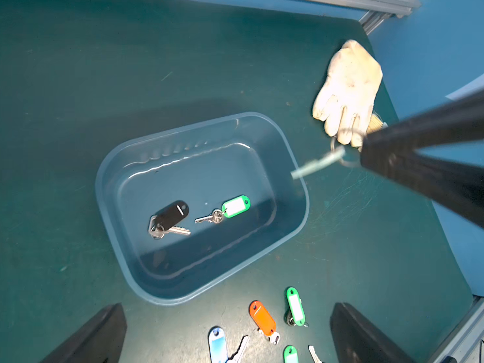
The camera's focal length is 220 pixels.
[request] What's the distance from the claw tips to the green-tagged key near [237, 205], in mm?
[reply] Close to 225 mm.
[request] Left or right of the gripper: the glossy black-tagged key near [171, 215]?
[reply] I'd say left.
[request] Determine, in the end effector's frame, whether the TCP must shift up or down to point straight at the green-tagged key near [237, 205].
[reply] Move down.
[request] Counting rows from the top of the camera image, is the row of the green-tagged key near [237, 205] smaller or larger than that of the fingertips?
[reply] The row number is smaller for the green-tagged key near [237, 205].
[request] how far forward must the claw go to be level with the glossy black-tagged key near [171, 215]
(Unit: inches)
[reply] About 6.7 in.
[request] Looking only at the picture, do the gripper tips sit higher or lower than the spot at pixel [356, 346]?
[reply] In the picture, the gripper tips appear higher than the spot at pixel [356, 346].
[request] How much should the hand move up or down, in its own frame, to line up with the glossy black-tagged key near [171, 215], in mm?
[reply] You'd move 80 mm down.
